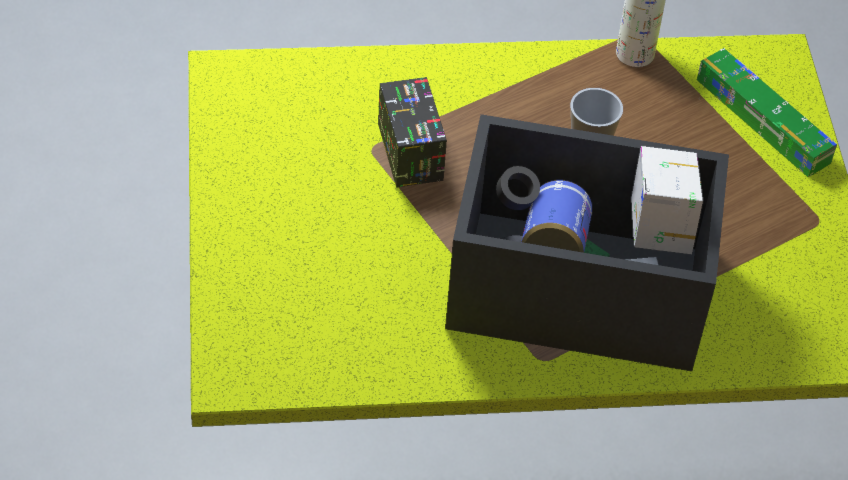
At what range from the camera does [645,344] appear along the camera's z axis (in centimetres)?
219.6

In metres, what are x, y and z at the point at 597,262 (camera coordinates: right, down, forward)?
(0.196, 0.025, 2.100)

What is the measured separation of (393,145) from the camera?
7.725 ft

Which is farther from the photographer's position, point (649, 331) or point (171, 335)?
point (171, 335)

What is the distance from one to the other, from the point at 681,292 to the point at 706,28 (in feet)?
5.692

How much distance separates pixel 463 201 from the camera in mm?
2149

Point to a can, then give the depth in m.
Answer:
[559,217], 2.158 m

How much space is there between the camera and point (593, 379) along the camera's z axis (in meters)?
2.207

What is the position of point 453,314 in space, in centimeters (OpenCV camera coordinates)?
(3.5, 8.9, 221.8)

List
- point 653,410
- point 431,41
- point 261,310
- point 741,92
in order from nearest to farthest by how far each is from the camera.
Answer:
1. point 261,310
2. point 741,92
3. point 653,410
4. point 431,41

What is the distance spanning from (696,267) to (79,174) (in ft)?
5.017

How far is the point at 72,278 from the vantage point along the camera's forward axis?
327.7 centimetres

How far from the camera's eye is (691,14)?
12.391ft

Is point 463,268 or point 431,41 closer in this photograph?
point 463,268

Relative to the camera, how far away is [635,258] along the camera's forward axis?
7.620ft

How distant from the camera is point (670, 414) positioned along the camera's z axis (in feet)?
10.340

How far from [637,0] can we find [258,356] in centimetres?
69.9

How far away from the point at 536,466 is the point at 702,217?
896 mm
